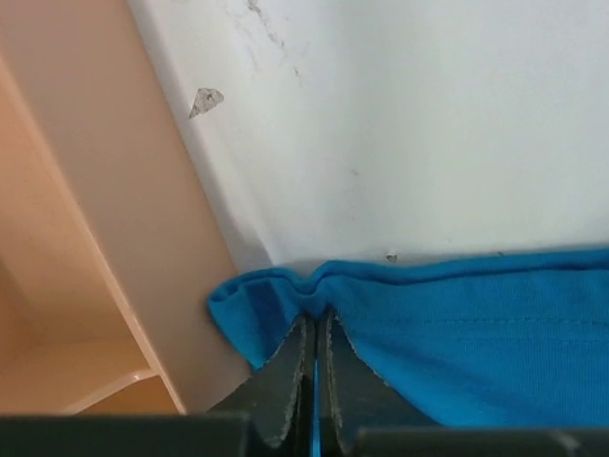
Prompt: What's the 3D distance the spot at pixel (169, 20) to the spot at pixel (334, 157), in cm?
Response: about 5 cm

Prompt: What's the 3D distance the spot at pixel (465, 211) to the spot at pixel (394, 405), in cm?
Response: about 6 cm

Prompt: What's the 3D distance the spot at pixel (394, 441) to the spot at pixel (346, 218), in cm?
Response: about 10 cm

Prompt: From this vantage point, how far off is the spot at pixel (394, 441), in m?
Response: about 0.03 m

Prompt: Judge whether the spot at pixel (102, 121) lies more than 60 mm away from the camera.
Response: yes

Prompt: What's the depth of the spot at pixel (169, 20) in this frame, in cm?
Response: about 12 cm

